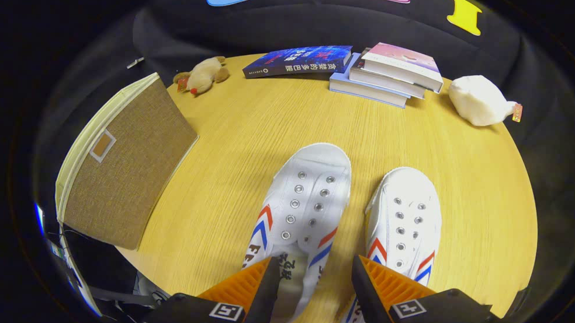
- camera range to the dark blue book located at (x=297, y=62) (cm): 38.3
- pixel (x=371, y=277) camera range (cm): 8.9
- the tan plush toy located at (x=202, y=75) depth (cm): 46.4
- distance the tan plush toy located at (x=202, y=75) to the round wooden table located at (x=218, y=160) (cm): 35.9
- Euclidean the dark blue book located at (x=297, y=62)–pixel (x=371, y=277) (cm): 45.4
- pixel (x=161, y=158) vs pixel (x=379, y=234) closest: pixel (x=379, y=234)
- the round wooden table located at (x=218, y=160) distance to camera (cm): 29.7
